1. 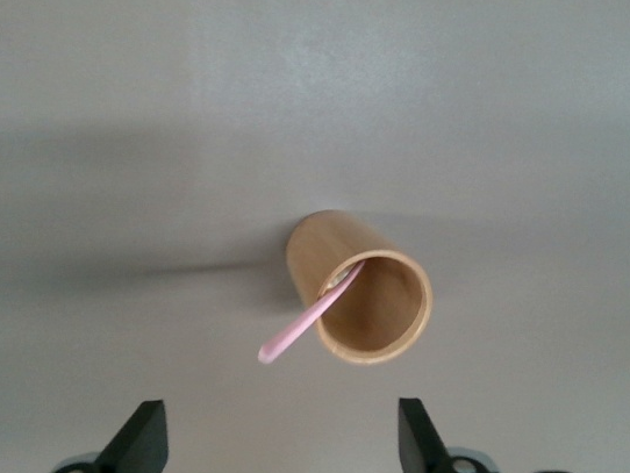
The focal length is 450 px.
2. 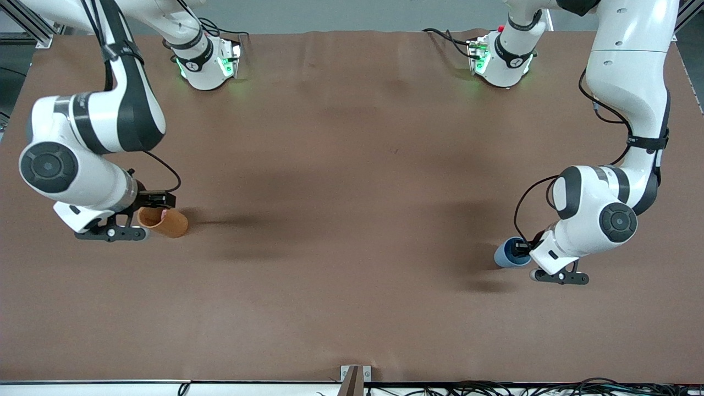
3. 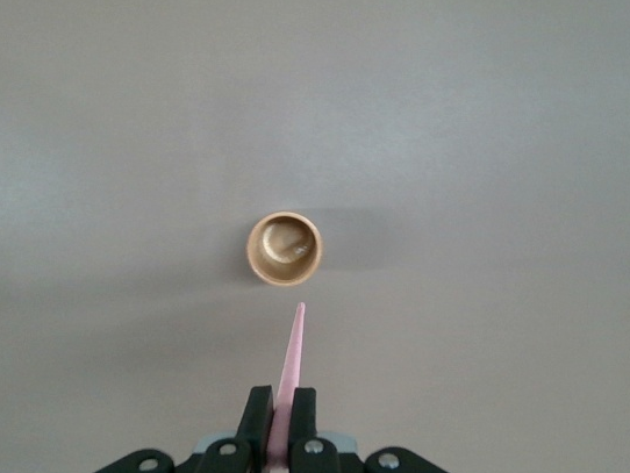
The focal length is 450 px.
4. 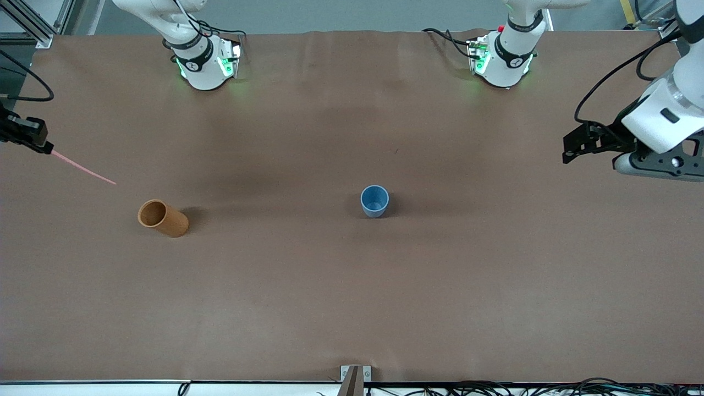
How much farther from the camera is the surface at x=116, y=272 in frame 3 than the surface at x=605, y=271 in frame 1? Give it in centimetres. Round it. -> 13
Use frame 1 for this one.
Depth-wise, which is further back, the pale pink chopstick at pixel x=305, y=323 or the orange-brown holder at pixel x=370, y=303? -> orange-brown holder
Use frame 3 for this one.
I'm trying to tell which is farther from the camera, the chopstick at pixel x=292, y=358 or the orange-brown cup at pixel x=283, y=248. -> orange-brown cup
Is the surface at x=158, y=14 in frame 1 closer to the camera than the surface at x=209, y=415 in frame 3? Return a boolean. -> true
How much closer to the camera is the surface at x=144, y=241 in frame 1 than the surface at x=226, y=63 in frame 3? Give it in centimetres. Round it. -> 21
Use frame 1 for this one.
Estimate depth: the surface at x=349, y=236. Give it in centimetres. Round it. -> 32
